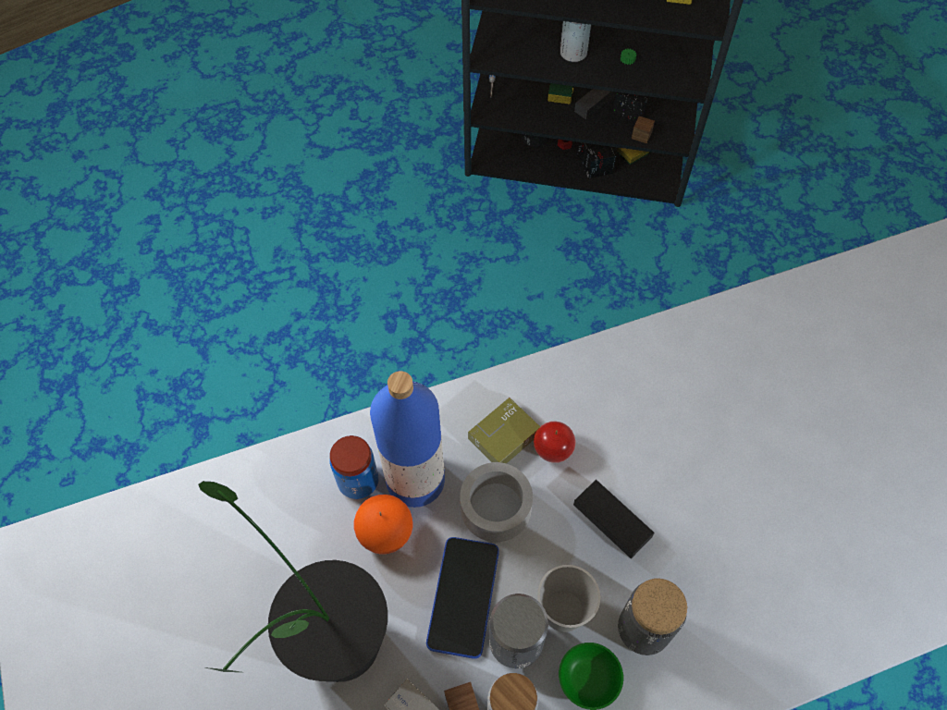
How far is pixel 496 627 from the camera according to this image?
115.2cm

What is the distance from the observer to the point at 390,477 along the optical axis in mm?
1270

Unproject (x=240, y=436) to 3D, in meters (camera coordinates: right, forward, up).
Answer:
(-0.552, 2.177, -0.194)

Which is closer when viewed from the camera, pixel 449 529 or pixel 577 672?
pixel 577 672

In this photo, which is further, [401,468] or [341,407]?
[341,407]

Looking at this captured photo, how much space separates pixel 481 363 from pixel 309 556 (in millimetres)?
1030

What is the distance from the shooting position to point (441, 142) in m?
2.63

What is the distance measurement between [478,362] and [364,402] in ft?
0.97

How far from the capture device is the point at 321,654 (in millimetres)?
1113

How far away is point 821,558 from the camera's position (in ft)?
4.28

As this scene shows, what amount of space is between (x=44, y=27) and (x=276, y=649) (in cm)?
244.7

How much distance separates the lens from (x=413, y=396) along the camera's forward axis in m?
1.12

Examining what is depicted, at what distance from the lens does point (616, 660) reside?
121.3cm

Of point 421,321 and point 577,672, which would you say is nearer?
point 577,672

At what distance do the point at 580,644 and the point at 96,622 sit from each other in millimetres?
665

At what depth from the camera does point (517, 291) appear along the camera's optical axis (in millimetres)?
2376

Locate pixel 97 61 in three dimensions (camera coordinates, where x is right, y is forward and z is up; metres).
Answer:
(-1.147, 2.796, 0.896)
